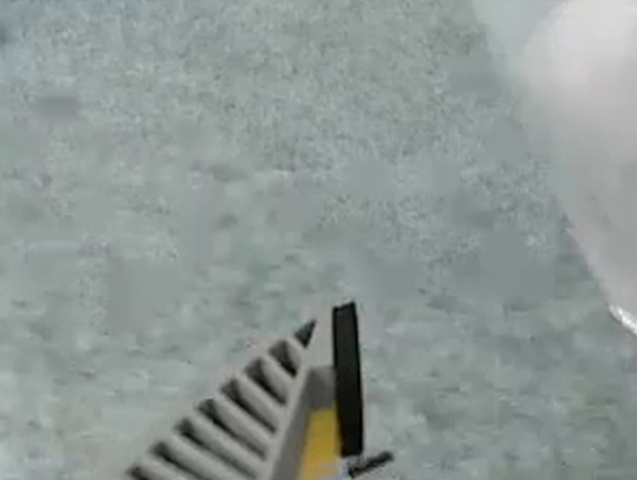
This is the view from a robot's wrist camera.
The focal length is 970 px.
Q1. From this vantage point, how far off is the point at (478, 329) (m)? No need to be exact. Just the number.
A1. 0.26

Q2. what is distance of the point at (131, 368) to the camera
[m] No need to be exact. Just the number.
A2. 0.27

Q3. How far does the camera sit from the point at (231, 156) (m)? No need to be exact. Just the number.
A3. 0.27

Q4. please estimate depth for the point at (610, 395)
[m] No need to be exact. Just the number.
A4. 0.26

Q5. For this image, determine the depth of the point at (188, 252). [m] No need to be exact. Just the number.
A5. 0.27

